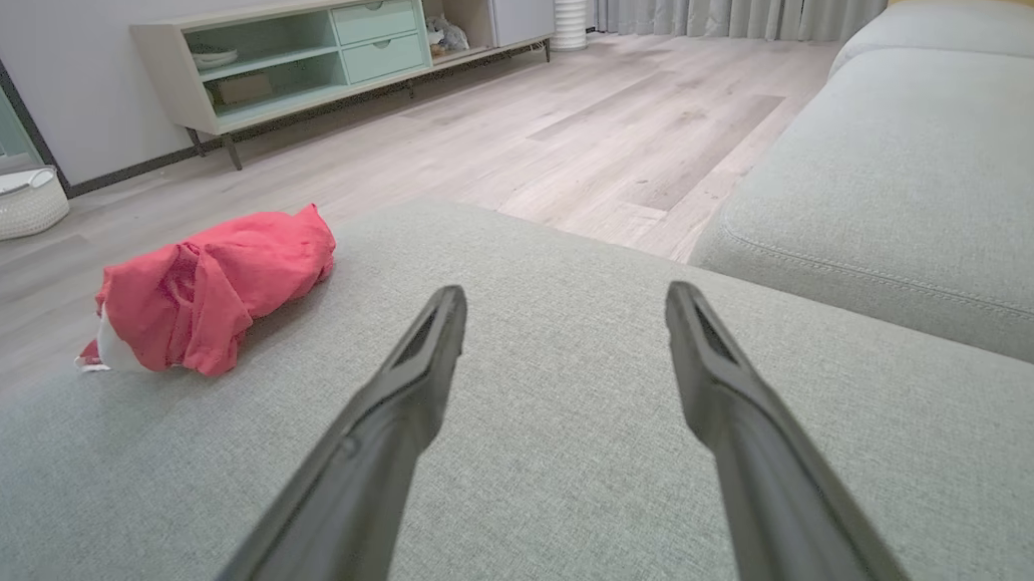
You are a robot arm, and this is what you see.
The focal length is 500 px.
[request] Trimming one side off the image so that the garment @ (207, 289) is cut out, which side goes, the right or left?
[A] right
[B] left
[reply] [B] left
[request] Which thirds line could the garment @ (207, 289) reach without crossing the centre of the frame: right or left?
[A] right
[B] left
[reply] [B] left
